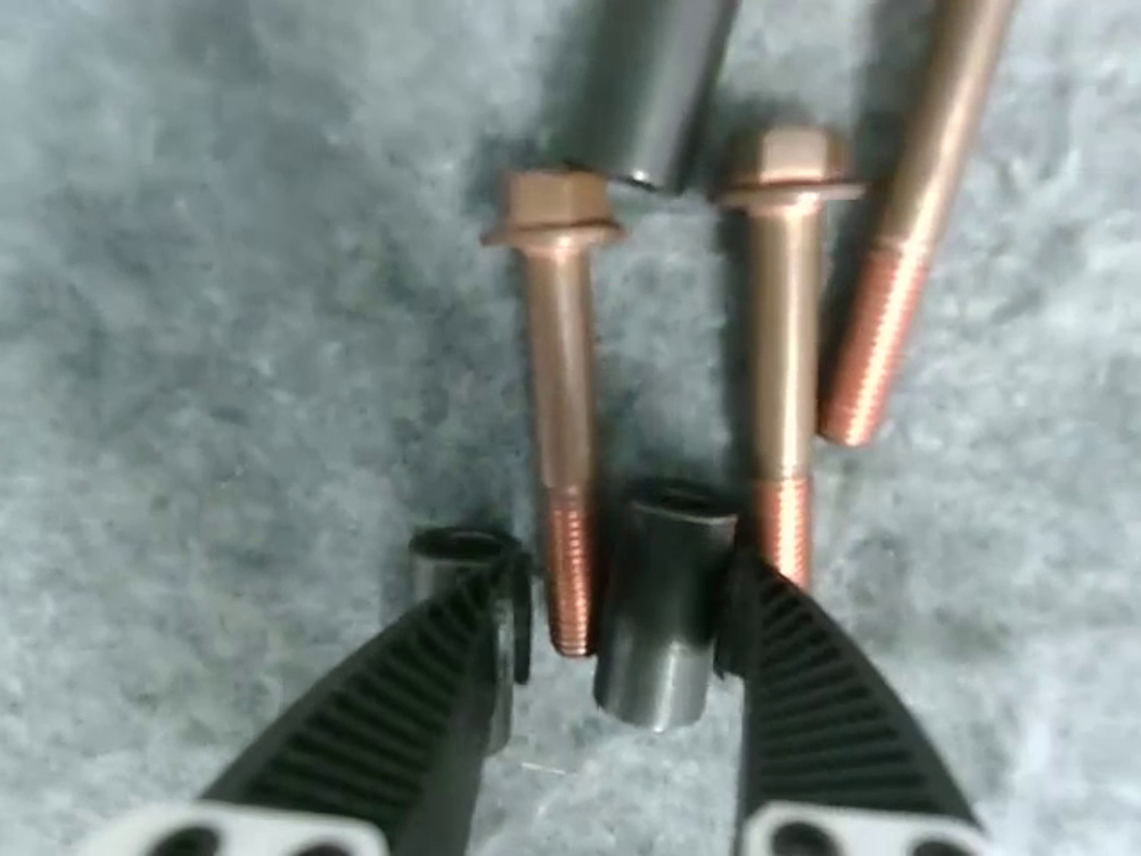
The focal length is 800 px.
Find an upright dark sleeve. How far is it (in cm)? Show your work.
Location: (665, 607)
Edge pixels: (646, 728), (681, 481)
Size in pixels = sqrt((681 - 646)^2 + (728 - 481)^2) = 249 px
Real size: about 3.7 cm
Distance = focal length * real size / size in pixels = 800 * 3.7 / 249 = 11.9 cm
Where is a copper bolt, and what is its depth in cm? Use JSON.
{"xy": [555, 377], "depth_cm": 11.6}
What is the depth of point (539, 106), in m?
0.118
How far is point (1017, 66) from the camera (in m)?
0.107
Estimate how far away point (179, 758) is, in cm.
15.3
